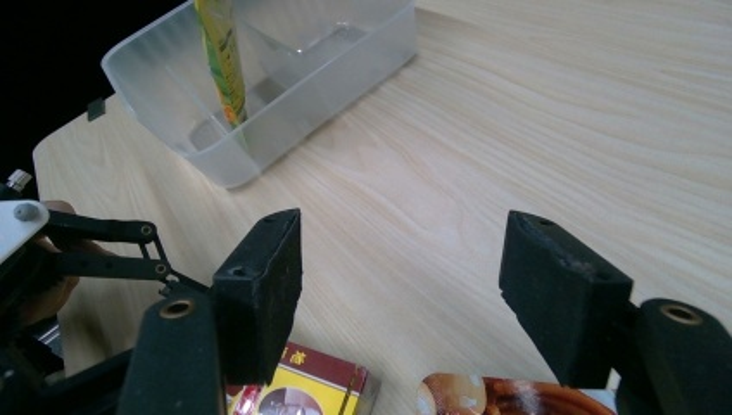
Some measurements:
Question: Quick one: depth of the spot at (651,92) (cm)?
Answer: About 24.4 cm.

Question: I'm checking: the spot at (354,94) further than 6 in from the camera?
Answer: Yep.

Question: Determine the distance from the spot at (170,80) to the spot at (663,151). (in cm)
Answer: About 38.3 cm.

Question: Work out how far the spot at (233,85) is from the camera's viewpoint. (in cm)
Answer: About 26.2 cm.

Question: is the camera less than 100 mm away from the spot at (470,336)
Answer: Nope.

